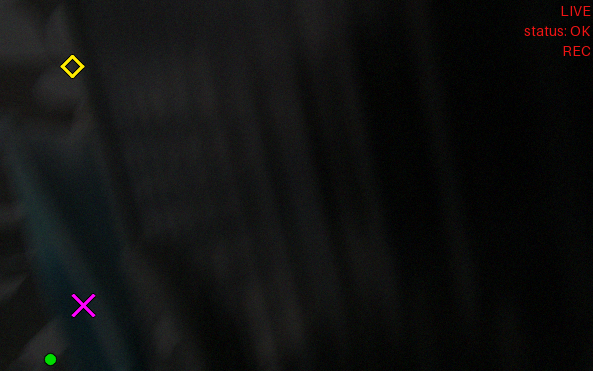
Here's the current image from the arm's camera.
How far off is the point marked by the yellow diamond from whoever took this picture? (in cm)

About 25.1 cm.

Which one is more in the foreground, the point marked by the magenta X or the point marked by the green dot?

The point marked by the magenta X.

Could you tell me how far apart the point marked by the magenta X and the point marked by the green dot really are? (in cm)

About 53.1 cm.

